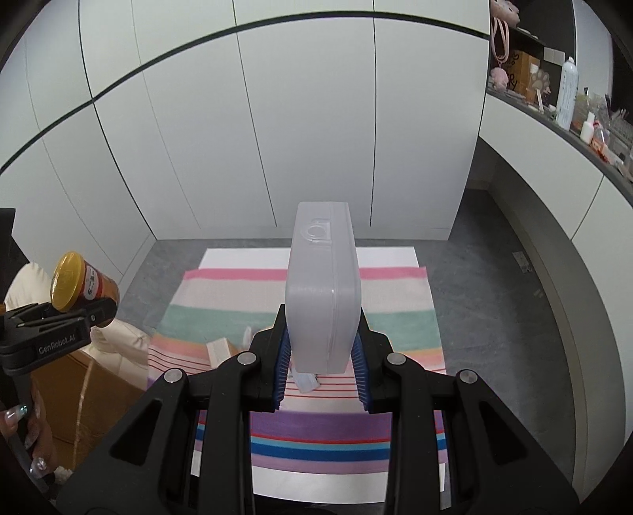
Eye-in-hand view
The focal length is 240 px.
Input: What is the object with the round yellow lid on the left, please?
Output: It is a jar with a label on its side.
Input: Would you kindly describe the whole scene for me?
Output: A black gripper is holding a whitish plastic case over a surface covered with a striped cloth. White cabinets line the back of the room above a grey floor, and a counter on the right holds bottles and other small items. On the left, a hand is near another black gripper that has a jar with a yellow lid.
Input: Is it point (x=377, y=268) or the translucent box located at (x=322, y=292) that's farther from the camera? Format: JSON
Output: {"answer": "point (x=377, y=268)"}
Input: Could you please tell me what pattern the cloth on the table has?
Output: It has stripes in several colours, including pink, green, purple and blue.
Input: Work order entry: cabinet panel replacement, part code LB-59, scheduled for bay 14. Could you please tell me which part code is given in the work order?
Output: LB-59
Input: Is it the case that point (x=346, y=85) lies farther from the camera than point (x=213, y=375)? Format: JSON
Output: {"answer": true}
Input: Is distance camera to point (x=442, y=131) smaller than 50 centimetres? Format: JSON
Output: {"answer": false}
